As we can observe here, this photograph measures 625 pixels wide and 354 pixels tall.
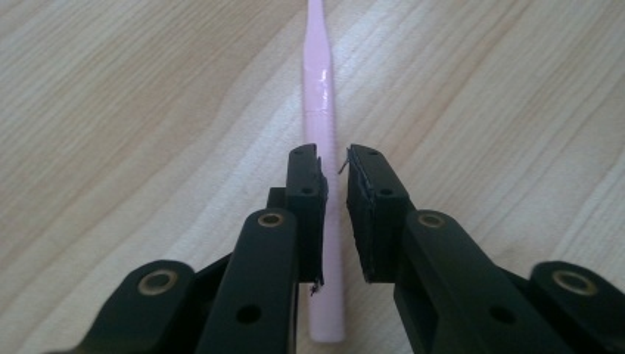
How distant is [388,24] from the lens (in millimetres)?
138

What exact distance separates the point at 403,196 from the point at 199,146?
87mm

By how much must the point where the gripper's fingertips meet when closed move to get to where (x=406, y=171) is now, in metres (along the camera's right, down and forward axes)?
(0.028, -0.004, 0.018)

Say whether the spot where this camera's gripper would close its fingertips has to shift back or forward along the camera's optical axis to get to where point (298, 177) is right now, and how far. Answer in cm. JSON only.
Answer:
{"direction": "back", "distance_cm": 2.4}

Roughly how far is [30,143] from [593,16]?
0.244m

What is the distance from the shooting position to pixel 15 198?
127mm

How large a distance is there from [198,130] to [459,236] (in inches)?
4.12

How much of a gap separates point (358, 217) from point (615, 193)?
114 millimetres

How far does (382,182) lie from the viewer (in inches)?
3.34

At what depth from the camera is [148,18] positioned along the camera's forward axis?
13.7 centimetres

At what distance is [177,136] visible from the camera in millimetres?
131

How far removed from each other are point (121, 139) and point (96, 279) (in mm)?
56

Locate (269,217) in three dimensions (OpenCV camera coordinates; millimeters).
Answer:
(-11, 10, 78)

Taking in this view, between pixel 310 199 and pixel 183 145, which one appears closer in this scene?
pixel 310 199

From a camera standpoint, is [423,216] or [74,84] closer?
[423,216]

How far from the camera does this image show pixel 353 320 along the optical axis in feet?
0.399

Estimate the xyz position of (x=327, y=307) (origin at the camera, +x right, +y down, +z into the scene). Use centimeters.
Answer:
(0.5, 4.6, 11.3)

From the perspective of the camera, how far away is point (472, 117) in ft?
0.434

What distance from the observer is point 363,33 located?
5.39 inches

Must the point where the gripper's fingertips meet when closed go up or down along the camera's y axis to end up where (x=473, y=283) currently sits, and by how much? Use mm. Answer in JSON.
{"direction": "down", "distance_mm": 17}

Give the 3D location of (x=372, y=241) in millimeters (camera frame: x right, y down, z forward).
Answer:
(15, 16, 83)

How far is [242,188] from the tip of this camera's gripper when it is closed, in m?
0.041

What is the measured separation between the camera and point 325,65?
13.3cm

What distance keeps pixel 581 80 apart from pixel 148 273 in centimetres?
17.3
